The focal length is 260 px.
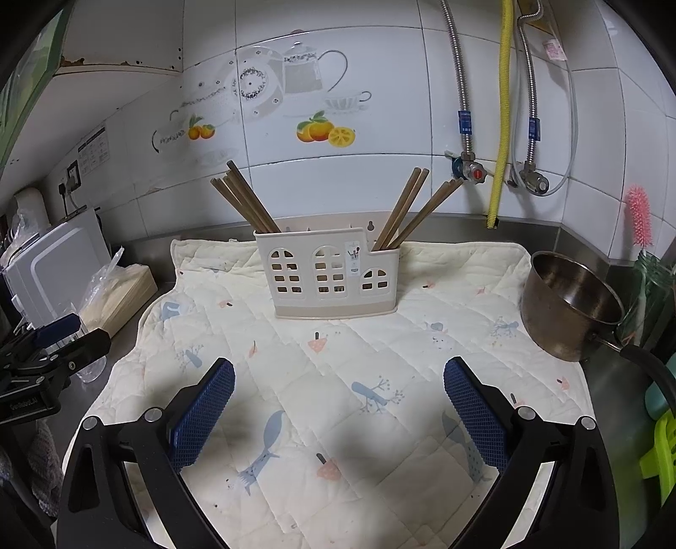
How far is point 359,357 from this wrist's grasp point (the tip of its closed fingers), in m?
0.20

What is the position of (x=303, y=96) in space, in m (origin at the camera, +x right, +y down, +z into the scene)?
(-0.057, -0.324, 0.353)

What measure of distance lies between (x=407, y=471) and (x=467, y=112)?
48.5 centimetres

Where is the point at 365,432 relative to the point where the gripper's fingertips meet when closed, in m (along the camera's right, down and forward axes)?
(0.028, 0.112, 0.106)

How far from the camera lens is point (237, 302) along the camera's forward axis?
0.45 m

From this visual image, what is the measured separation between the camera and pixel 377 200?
0.45 metres

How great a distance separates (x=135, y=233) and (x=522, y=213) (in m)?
0.92

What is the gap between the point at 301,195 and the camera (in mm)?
456

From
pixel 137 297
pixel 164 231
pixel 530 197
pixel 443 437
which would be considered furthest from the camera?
pixel 164 231

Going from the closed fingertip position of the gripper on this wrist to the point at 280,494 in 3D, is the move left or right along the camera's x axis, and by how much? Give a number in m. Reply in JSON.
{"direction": "left", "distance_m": 0.053}

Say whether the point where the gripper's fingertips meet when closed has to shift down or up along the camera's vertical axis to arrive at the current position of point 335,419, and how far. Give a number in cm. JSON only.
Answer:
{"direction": "down", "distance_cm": 10.4}

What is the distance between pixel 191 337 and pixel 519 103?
0.70 metres

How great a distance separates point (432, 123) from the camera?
358mm

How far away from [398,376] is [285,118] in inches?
17.33

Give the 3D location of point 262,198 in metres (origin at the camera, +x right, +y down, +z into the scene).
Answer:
(-0.143, -0.170, 0.464)

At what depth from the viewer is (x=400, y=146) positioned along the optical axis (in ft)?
1.28

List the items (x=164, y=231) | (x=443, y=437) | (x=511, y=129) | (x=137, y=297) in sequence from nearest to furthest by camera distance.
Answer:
1. (x=443, y=437)
2. (x=511, y=129)
3. (x=137, y=297)
4. (x=164, y=231)

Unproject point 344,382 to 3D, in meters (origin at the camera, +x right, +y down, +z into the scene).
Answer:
(0.008, 0.112, 0.293)

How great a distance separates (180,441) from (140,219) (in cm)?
66.8

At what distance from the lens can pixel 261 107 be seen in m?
0.37

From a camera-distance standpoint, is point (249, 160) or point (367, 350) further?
point (249, 160)

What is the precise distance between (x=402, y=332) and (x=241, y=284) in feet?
1.04

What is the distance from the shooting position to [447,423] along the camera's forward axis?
0.747ft

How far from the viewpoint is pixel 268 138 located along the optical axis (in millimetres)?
399

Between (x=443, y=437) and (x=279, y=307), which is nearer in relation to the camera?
(x=443, y=437)

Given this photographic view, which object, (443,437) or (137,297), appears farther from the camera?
(137,297)

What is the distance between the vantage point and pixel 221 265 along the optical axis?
19.32 inches
